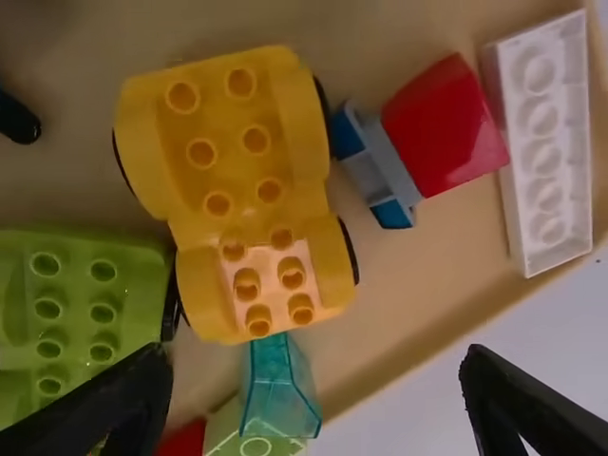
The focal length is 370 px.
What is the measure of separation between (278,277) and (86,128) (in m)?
0.080

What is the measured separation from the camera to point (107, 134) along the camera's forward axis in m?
0.122

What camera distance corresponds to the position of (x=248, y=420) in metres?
0.145

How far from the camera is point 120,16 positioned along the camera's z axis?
11.1 cm

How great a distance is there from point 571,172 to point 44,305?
7.66 inches

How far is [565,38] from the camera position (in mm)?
123

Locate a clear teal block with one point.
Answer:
[277, 389]

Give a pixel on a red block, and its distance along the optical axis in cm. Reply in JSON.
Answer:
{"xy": [441, 124], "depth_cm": 11.5}

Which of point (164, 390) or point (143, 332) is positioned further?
point (143, 332)

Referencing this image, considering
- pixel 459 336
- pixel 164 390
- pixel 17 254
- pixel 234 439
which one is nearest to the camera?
pixel 164 390

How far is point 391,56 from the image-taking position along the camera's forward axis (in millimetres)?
127

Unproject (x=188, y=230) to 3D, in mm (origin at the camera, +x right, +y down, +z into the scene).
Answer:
(-39, 0, 116)

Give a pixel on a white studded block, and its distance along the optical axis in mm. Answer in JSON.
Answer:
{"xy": [555, 142], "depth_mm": 135}

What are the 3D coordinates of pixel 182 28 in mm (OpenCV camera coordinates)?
(-40, -63, 114)

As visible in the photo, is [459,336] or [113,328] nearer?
[113,328]

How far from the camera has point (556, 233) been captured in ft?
0.501

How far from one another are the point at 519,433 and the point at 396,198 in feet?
0.262

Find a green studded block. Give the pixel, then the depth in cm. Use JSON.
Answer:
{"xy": [80, 303], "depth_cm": 12.1}

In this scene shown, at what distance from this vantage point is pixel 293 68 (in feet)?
0.339

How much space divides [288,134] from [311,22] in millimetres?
45

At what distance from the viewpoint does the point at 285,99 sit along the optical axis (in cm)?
10.0
